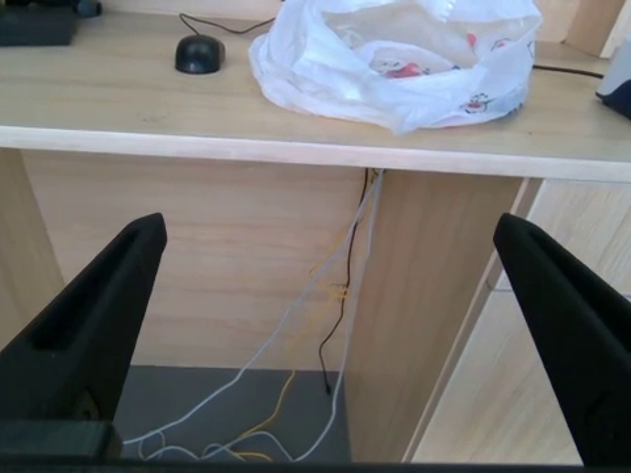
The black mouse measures 5.2 cm across.
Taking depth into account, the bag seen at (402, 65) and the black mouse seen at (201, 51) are 21.8 cm apart.
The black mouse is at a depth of 47.1 cm.
